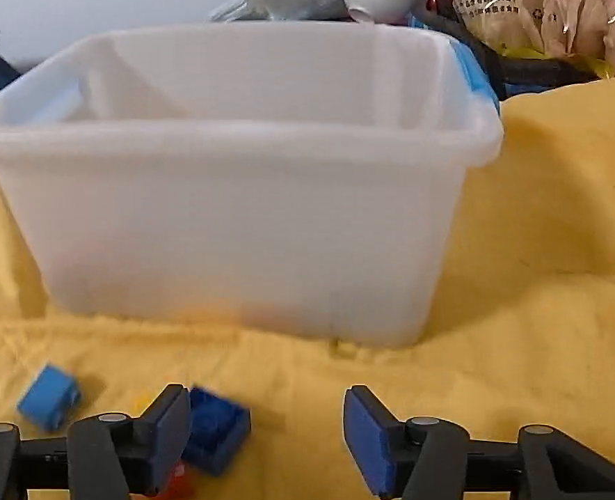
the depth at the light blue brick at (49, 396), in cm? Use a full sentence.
The distance between the lens and the light blue brick at (49, 396) is 22.1 cm.
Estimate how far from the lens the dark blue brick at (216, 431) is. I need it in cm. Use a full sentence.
The distance between the lens and the dark blue brick at (216, 431) is 20.9 cm.
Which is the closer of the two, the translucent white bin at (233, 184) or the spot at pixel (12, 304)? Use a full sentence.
The nearer to the camera, of the translucent white bin at (233, 184) and the spot at pixel (12, 304), is the translucent white bin at (233, 184).
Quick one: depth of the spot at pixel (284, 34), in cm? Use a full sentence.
The range from the camera to the spot at pixel (284, 34) is 32.0 cm.
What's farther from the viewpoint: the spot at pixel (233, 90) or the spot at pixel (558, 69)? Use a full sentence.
Of the spot at pixel (233, 90) and the spot at pixel (558, 69), the camera is farther from the spot at pixel (558, 69).
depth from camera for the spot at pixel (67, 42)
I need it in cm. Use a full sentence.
The depth of the spot at pixel (67, 42) is 88.6 cm.
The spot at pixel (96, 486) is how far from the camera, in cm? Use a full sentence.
Seen from the camera, the spot at pixel (96, 486) lies at a depth of 6.8 cm.
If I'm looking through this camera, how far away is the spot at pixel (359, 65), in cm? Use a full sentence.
Looking through the camera, the spot at pixel (359, 65) is about 32.6 cm away.
